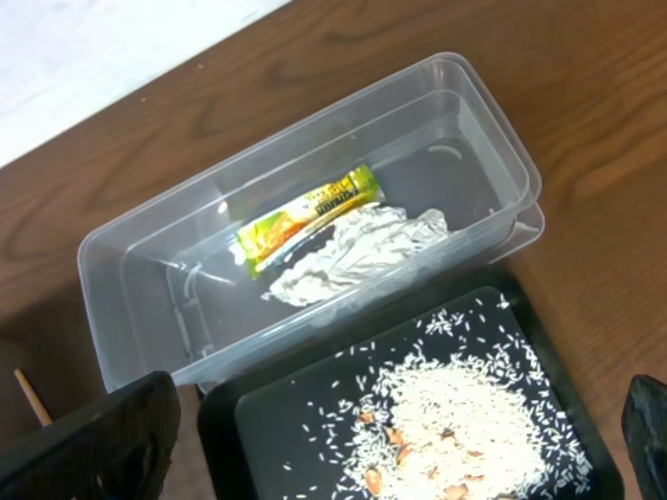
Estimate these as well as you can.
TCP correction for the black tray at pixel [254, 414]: Left: 11.8 cm, down: 21.2 cm.
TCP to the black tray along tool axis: 21.1 cm.
